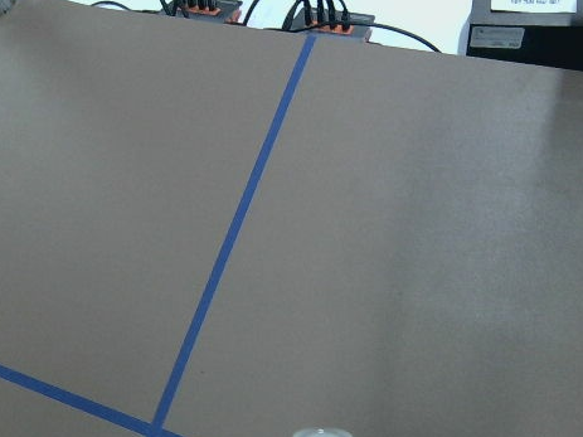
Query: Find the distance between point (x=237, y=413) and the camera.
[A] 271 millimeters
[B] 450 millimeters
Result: [B] 450 millimeters
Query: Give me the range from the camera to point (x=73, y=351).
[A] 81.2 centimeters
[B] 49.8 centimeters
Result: [B] 49.8 centimeters
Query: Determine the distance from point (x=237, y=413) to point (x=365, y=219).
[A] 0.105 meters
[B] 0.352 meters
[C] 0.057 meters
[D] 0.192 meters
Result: [D] 0.192 meters
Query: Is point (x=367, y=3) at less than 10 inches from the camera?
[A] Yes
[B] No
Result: [B] No
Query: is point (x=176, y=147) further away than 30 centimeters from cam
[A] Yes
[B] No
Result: [A] Yes
